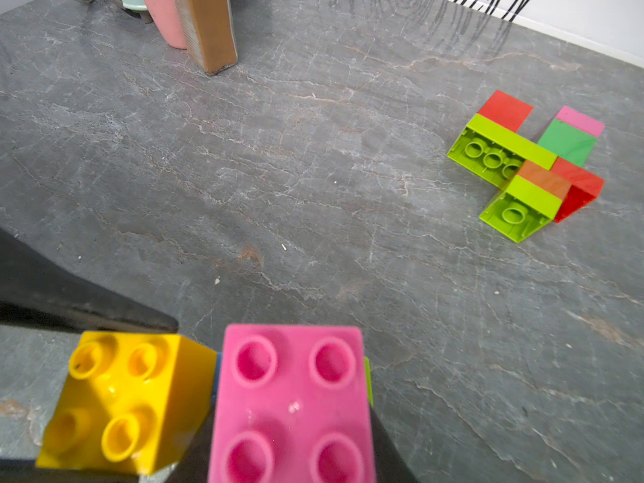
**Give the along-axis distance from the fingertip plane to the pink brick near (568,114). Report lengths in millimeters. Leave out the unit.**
177

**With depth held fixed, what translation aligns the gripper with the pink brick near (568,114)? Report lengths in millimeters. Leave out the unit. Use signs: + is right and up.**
(225, 75)

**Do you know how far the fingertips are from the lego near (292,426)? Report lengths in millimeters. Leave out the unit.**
46

